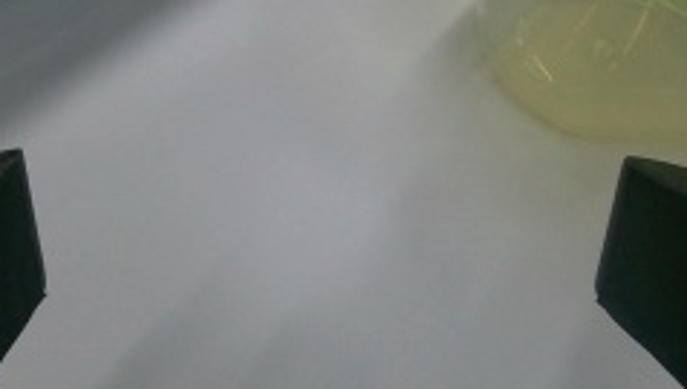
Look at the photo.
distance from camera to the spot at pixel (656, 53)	195mm
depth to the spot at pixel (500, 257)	150mm
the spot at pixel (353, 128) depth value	166mm
